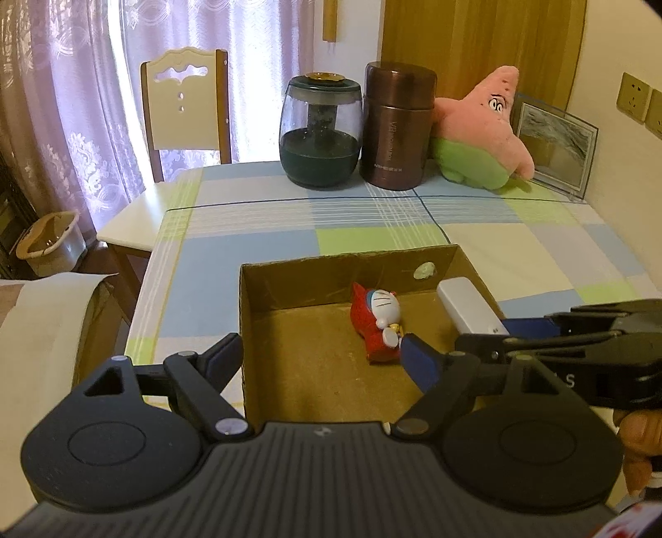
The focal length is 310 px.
<question>Where along the depth axis is point 396,97, counting from the camera? Round it. Answer in a sentence.</question>
<answer>From the viewpoint of this photo, point 396,97 is 38 cm away.</answer>
<question>Which one is closer up, the curtain at 83,103 or the toy at 379,326? Answer in a sentence.</question>
<answer>Of the curtain at 83,103 and the toy at 379,326, the one in front from the camera's view is the toy.</answer>
<question>Point 336,100 or point 317,326, farther from camera? Answer in a sentence.</question>
<answer>Between point 336,100 and point 317,326, the object deeper in the scene is point 336,100.</answer>
<question>Kindly provide the distance between the curtain at 83,103 and point 211,10. Round it. Answer in a sentence.</question>
<answer>Between the curtain at 83,103 and point 211,10, the distance is 71 cm.</answer>
<question>Of point 351,360 and point 211,10, which sits deeper in the scene? Answer in a sentence.</question>
<answer>From the camera's viewpoint, the farther of point 351,360 and point 211,10 is point 211,10.</answer>
<question>Along the viewing direction, how far away is point 170,280? Round it. Answer in a sentence.</question>
<answer>In camera coordinates, point 170,280 has a depth of 32 cm.</answer>
<question>Find the distance between point 420,441 and the camera. Round it. Answer in a sentence.</question>
<answer>Looking through the camera, point 420,441 is about 6 cm away.</answer>
